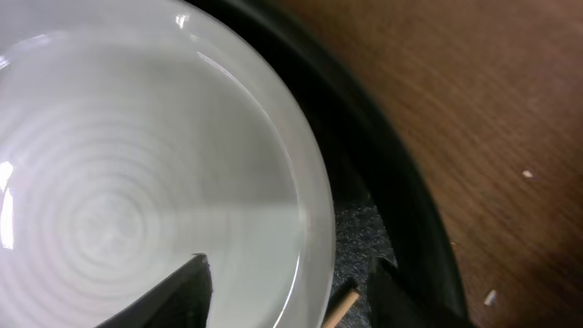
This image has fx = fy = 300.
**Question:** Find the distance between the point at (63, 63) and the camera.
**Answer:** approximately 12.8 centimeters

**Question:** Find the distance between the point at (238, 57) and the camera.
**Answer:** approximately 12.3 centimeters

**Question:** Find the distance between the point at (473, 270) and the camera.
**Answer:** approximately 13.2 centimeters

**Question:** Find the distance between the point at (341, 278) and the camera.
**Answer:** approximately 12.7 centimeters

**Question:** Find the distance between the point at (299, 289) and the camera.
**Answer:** approximately 12.6 centimeters

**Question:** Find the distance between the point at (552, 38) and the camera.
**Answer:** approximately 13.6 centimeters

